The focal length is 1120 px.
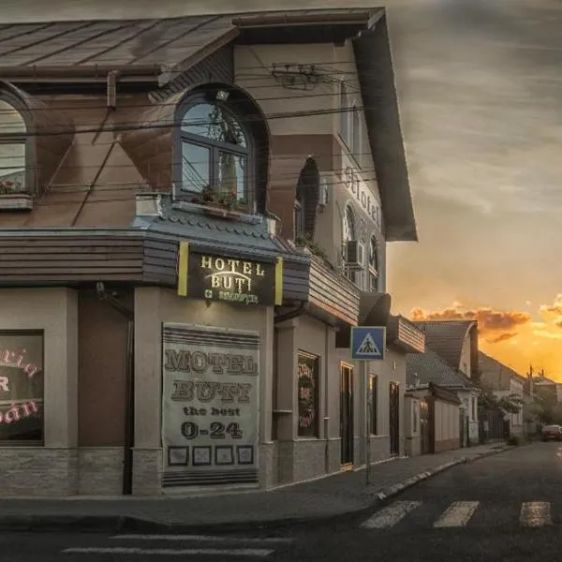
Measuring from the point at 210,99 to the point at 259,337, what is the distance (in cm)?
447

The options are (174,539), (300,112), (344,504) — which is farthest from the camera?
(300,112)

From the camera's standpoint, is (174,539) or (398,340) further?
(398,340)

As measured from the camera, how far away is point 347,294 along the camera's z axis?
82.4 feet

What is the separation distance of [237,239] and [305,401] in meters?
5.32

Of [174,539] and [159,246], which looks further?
[159,246]

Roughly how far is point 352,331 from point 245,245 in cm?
276

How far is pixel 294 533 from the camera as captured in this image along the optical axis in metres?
14.3

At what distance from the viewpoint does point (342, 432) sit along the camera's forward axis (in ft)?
92.5

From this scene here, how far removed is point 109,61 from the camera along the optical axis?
21.8 m

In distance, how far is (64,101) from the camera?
20844 mm

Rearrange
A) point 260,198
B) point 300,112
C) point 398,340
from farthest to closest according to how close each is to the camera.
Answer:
point 398,340 > point 300,112 > point 260,198

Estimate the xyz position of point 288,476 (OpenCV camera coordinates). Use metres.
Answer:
(0.16, 3.91, 22.42)

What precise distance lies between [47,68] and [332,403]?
34.1 feet

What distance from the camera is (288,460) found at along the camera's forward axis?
22.5m

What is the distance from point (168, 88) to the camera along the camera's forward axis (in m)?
21.0

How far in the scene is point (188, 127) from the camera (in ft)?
66.5

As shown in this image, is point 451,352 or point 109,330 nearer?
point 109,330

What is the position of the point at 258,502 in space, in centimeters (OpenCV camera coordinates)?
(-36, 345, 1742)

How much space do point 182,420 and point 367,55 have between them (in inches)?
563

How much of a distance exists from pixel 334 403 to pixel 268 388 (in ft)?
19.7

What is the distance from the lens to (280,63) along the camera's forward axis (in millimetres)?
26266

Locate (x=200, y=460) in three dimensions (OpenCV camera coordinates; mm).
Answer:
(-1391, 3116, 19453)
